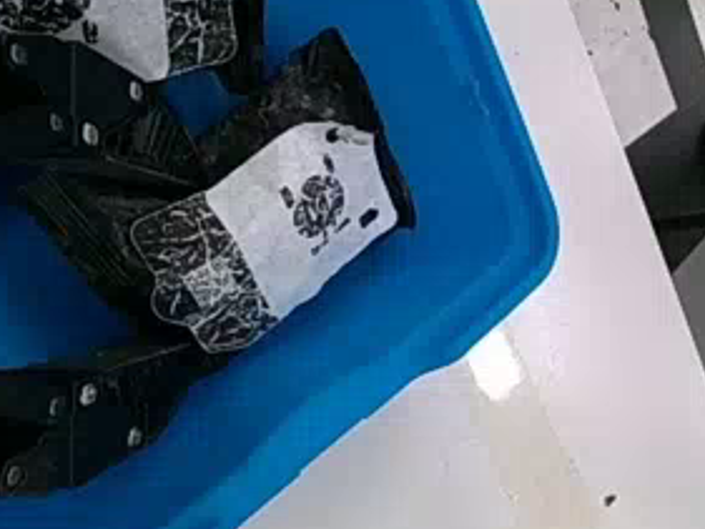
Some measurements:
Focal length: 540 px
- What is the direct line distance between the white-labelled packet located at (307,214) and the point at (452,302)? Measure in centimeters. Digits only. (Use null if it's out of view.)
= 5.8
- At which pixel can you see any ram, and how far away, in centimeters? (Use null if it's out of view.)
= null
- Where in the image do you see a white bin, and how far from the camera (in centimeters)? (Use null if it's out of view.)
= null
